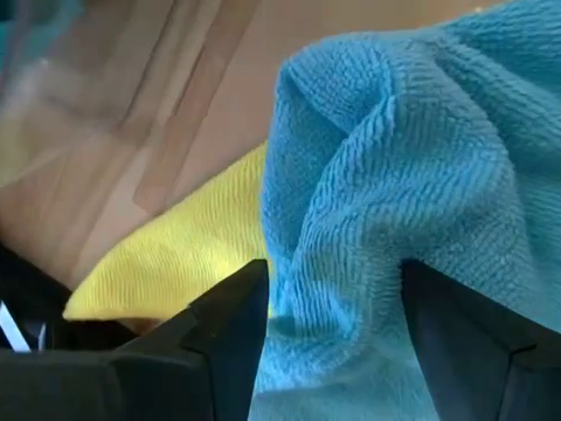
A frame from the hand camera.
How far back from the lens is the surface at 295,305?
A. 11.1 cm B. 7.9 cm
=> A
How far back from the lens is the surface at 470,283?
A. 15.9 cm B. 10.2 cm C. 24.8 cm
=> B
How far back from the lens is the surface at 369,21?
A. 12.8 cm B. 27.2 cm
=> A
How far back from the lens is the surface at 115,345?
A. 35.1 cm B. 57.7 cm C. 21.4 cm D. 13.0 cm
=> C
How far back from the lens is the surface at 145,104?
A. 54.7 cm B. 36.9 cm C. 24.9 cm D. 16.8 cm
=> D
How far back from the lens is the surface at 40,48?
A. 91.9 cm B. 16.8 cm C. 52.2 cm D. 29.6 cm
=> B
